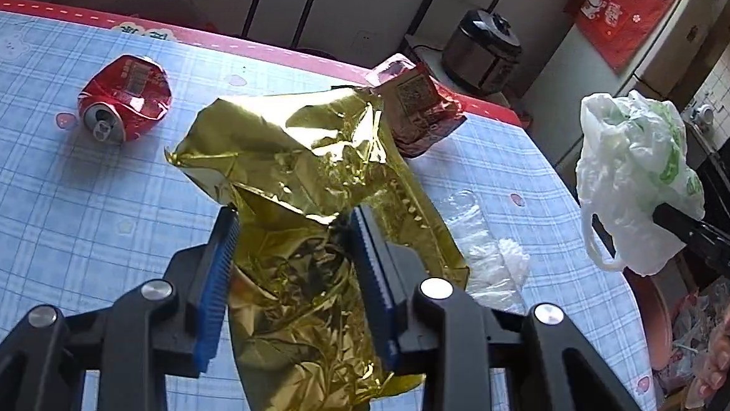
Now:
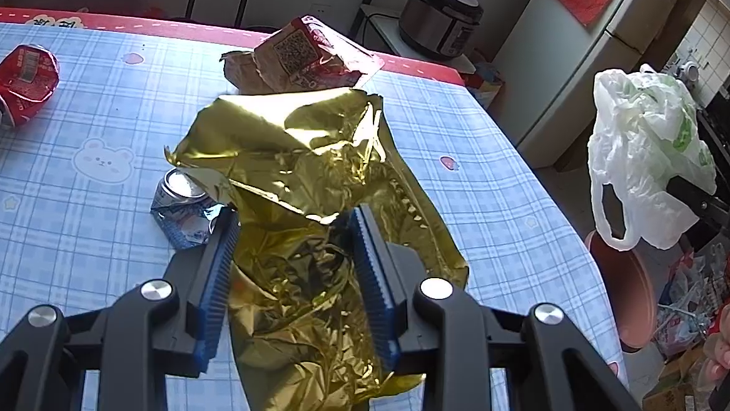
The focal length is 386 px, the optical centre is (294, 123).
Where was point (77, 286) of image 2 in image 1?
hidden
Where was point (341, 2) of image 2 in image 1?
[387, 31]
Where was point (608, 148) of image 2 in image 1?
moved
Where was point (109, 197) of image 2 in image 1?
hidden
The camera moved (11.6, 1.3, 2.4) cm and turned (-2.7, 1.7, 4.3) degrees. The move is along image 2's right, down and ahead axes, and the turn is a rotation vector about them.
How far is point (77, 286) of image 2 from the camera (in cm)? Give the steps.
Same point in image 1: hidden, so can't triangulate
Depth by eye ~ 26.3 cm
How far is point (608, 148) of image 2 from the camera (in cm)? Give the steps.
Same point in image 1: it moved, so can't triangulate
Depth by eye ~ 20.9 cm
